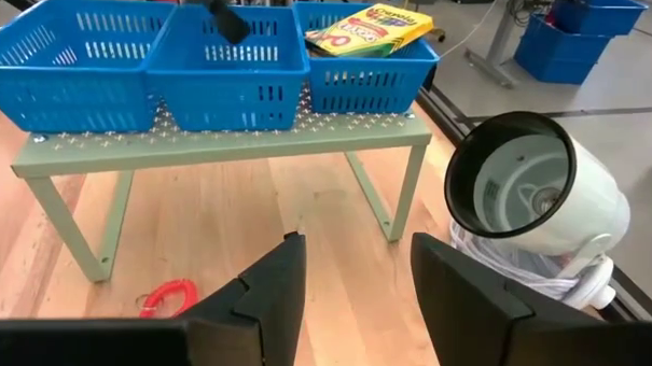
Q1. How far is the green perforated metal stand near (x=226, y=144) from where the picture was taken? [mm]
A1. It's 267 millimeters away.

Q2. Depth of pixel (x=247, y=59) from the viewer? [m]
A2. 0.37 meters, roughly.

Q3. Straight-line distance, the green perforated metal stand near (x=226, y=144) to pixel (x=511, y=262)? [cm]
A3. roughly 30 centimeters

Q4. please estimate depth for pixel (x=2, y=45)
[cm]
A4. Estimated at 24 centimeters.

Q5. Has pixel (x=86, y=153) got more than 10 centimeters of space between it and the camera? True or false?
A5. true

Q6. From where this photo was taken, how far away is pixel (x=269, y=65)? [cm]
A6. About 37 centimeters from the camera.

